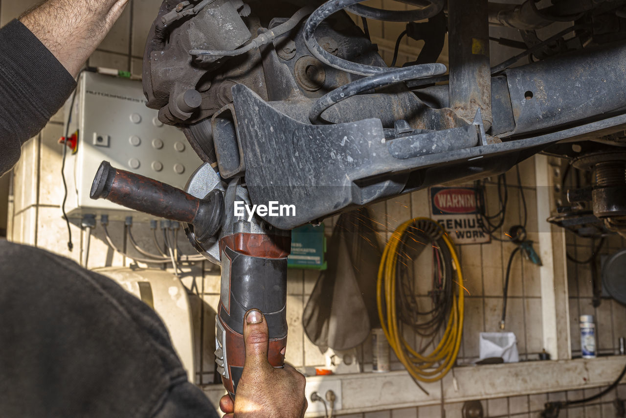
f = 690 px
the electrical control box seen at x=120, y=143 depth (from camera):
1.45 meters
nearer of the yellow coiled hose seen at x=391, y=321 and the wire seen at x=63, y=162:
The wire
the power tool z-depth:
1.00 meters
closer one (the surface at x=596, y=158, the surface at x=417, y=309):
The surface at x=596, y=158
